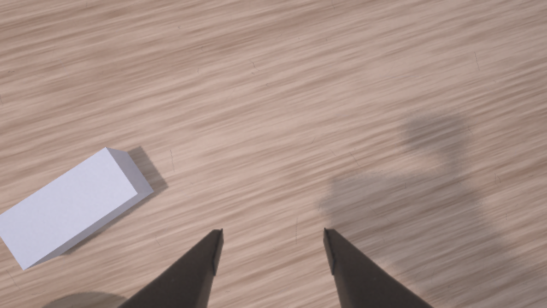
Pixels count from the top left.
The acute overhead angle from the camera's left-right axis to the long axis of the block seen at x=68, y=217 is 35 deg.
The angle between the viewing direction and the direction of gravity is 7 deg.
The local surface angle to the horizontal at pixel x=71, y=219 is 0 deg.
